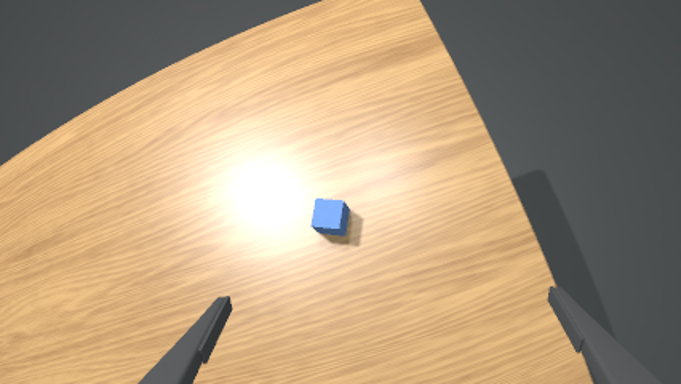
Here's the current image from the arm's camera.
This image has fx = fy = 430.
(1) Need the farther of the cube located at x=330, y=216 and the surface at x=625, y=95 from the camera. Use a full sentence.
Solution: Of the cube located at x=330, y=216 and the surface at x=625, y=95, the more distant from the viewpoint is the surface at x=625, y=95.
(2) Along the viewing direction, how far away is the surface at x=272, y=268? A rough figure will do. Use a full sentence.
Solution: From the lens, the surface at x=272, y=268 is about 50 centimetres away.
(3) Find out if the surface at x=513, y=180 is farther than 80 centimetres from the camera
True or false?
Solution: true
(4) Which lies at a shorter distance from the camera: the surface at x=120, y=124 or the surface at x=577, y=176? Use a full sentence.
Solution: In the depth comparison of the surface at x=120, y=124 and the surface at x=577, y=176, the closer one is the surface at x=120, y=124.
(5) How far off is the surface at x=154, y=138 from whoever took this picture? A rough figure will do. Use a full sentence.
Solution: The surface at x=154, y=138 is at a depth of 61 centimetres.
